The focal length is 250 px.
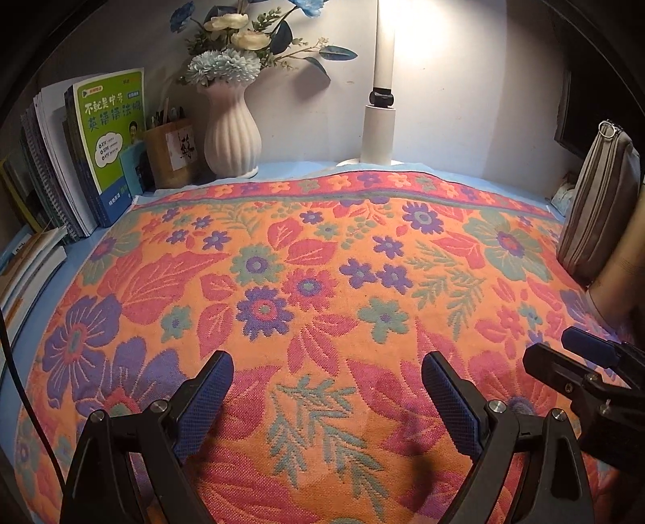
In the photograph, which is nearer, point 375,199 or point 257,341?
point 257,341

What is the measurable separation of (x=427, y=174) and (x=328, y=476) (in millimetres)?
342

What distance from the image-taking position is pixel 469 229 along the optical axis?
0.812 feet

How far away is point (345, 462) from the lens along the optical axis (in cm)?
9.9

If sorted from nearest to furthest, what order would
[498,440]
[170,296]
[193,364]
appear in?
1. [498,440]
2. [193,364]
3. [170,296]

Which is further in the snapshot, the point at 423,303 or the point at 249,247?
the point at 249,247

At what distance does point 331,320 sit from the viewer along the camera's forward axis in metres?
0.16

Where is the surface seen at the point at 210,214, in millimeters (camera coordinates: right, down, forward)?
(-131, -81, 258)

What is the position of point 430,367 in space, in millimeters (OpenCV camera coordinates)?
(49, 38, 104)

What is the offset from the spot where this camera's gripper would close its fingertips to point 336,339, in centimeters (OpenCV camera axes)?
(0.8, -0.1, 2.1)

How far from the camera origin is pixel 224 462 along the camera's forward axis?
0.09 m

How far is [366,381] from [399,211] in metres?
0.19

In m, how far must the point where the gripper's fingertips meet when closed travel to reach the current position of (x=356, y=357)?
0.02

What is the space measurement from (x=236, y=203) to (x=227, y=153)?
111 millimetres

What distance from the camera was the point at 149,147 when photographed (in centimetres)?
29.4

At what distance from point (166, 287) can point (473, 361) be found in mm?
237

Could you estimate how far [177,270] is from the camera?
0.627 feet

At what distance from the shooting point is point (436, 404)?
9.4 centimetres

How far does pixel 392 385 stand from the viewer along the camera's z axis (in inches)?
5.06

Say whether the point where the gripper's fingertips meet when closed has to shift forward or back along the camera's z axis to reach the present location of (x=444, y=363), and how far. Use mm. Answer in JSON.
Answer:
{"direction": "back", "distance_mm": 34}

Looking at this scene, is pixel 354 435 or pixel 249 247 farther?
pixel 249 247

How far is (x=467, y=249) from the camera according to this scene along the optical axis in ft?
0.73

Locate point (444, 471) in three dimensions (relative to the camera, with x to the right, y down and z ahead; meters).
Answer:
(0.062, 0.097, 0.090)

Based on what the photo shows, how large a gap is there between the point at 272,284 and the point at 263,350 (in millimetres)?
55

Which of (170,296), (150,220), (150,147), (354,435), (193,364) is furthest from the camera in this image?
(150,147)

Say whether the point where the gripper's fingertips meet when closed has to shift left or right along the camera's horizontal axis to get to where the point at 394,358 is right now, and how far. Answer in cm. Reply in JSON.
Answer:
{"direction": "right", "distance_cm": 4.2}

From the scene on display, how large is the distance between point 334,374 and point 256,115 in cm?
43.1
